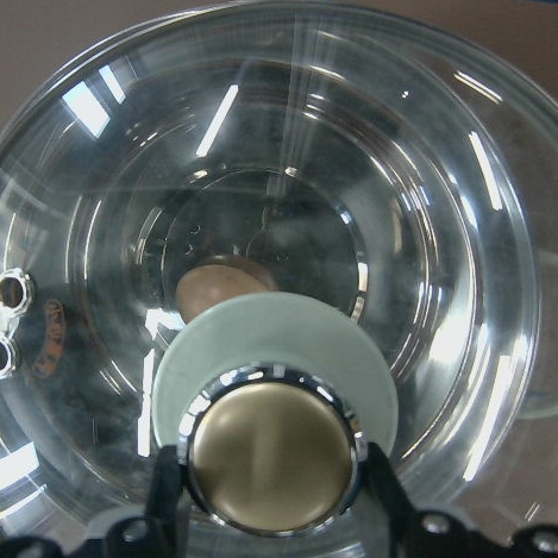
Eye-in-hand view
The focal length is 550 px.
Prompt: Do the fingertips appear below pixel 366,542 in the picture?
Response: No.

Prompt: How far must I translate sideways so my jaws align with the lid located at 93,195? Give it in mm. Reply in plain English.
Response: Just about 75 millimeters to the left.

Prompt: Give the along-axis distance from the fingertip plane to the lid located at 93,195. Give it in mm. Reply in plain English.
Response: Roughly 108 millimeters ahead of the tips.

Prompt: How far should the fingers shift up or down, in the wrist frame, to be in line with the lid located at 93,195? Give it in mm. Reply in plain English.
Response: Moving 85 millimeters up aligns it.

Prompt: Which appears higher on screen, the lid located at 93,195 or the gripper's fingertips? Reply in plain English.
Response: The lid located at 93,195 is higher in the picture.

